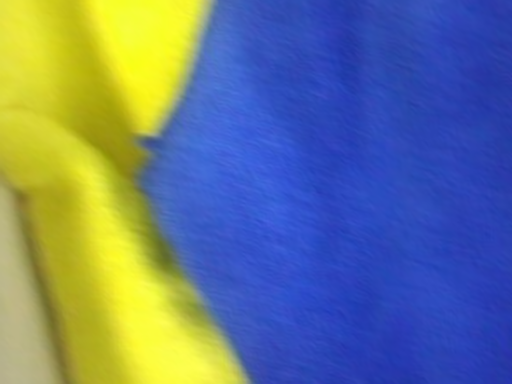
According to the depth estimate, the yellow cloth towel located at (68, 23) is 34.2 centimeters from the camera.
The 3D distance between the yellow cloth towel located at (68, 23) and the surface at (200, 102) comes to 6.9 centimeters.
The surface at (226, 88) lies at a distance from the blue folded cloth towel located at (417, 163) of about 5.8 centimeters.
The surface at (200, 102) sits 29.9 centimeters from the camera.
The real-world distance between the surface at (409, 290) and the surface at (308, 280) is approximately 2.7 centimeters.
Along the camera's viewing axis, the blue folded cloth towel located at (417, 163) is 27.9 centimeters out.
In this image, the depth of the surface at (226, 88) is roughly 29.8 centimeters.
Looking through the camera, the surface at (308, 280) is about 28.7 centimeters away.
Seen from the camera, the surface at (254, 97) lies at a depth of 29.5 centimeters.
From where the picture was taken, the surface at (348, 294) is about 28.6 centimeters away.
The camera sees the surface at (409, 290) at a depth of 28.1 centimeters.
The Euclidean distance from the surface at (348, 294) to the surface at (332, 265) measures 0.8 centimeters.
